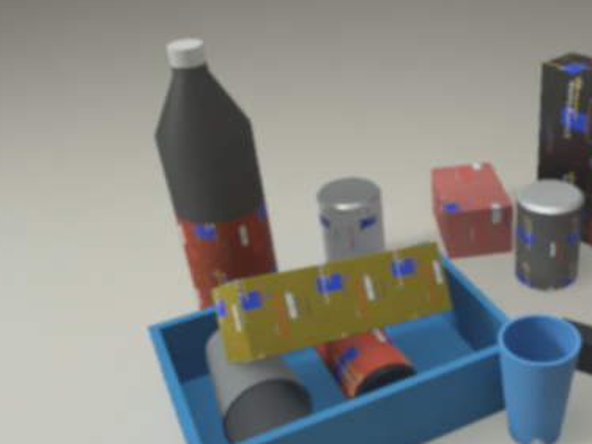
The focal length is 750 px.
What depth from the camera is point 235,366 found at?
0.669 m

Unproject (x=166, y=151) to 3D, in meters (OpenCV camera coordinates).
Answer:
(-0.113, -0.062, 0.710)

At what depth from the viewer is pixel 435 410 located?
0.635 metres

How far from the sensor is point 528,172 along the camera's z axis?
107.9cm

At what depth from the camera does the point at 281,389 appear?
710 millimetres

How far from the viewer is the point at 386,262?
2.228ft

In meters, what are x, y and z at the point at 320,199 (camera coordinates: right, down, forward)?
(0.028, -0.025, 0.849)

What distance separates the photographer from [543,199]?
783mm

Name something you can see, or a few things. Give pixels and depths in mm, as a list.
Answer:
- cup (537, 381): 573 mm
- box (471, 210): 869 mm

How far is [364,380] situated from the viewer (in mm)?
646

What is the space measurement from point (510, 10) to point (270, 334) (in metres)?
1.479

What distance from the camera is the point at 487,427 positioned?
2.146 feet
